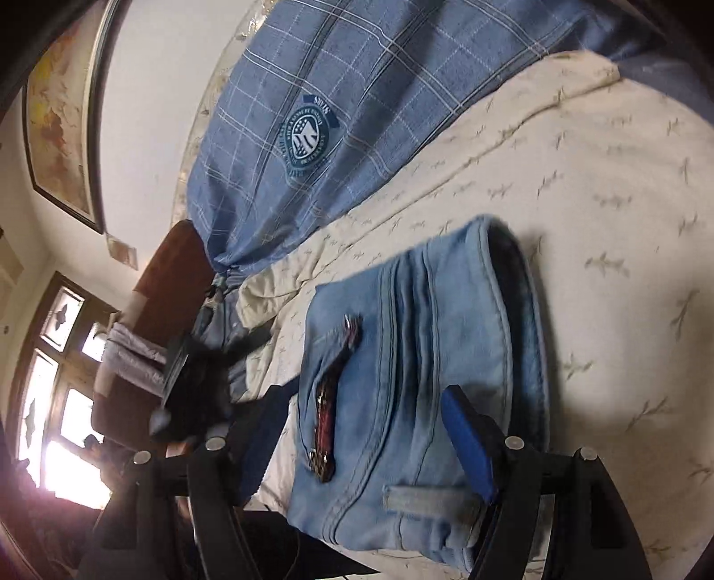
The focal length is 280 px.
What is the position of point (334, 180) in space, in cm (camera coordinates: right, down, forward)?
(-4.7, -23.7, 44.9)

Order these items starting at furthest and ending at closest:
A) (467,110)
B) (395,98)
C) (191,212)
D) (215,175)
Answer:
(191,212) → (215,175) → (395,98) → (467,110)

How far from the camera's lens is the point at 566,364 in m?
0.11

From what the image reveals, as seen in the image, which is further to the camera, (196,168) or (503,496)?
(196,168)

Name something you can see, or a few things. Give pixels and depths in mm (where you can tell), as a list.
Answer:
- blue checked blanket (312,133): 409 mm
- cream quilt (603,187)
- bright wood-framed window (54,383)
- framed map (62,115)
- dark red trim strip (328,401)

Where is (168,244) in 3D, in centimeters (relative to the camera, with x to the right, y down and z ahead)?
(-86.6, -31.0, 99.1)

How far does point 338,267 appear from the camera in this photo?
42.6cm

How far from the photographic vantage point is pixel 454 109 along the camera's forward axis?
11.26 inches

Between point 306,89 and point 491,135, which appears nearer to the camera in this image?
point 491,135

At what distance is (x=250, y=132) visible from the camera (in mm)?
461

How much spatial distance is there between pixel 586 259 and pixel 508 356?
0.258 ft

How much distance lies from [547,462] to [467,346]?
0.07 metres

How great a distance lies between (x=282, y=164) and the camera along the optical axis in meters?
0.49

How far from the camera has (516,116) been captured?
0.19 meters

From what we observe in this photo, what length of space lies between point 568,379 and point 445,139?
332 millimetres

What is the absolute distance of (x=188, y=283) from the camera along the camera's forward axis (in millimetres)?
1004

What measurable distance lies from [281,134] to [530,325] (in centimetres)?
54.7

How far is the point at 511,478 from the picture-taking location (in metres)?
0.06
